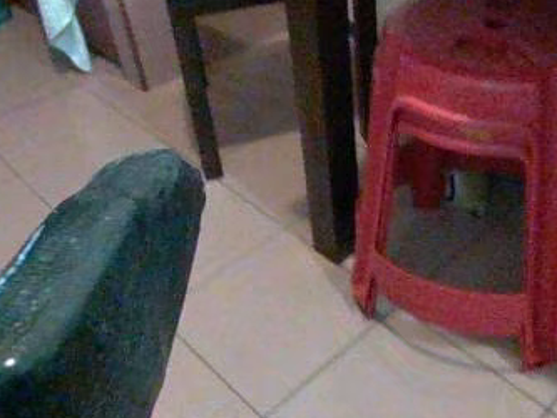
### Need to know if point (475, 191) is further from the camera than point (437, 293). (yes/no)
Yes

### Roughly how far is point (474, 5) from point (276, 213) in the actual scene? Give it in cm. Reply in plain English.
Roughly 56.4 cm.

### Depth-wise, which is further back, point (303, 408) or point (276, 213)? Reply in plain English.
Point (276, 213) is further away.

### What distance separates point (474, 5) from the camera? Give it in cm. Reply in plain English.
83.9 cm or so.

